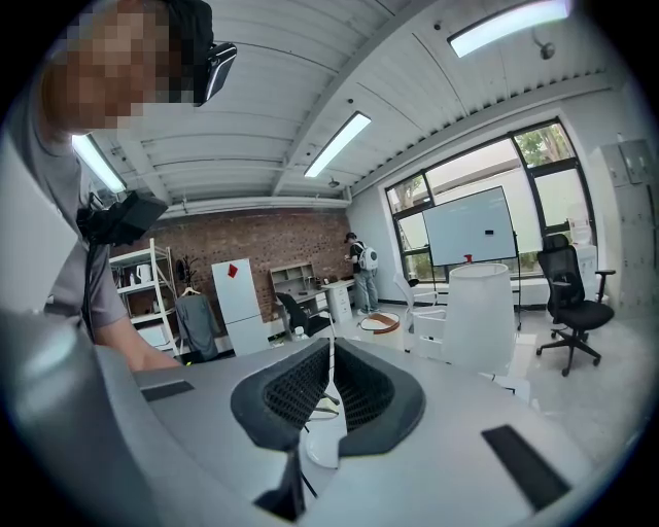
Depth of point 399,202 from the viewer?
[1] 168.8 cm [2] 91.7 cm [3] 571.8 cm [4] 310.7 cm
[4] 310.7 cm
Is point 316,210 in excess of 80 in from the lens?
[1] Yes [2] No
[1] Yes
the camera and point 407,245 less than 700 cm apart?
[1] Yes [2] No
[1] Yes
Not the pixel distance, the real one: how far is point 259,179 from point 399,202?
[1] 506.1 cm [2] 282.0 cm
[2] 282.0 cm
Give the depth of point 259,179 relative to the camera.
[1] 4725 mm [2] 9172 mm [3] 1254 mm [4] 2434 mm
[4] 2434 mm
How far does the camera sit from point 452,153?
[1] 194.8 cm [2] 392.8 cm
[1] 194.8 cm
